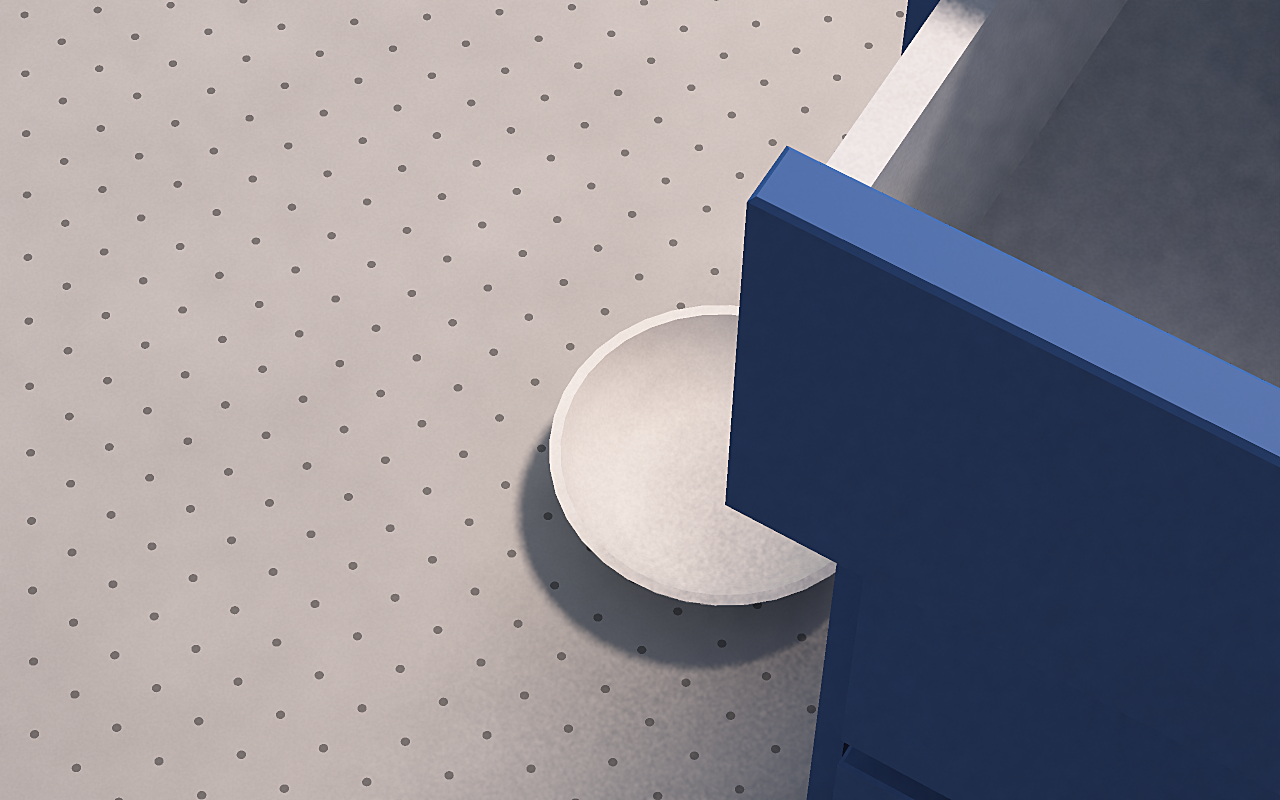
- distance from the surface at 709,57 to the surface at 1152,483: 53.9cm
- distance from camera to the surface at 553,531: 99.6cm
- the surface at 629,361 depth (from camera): 100.5cm
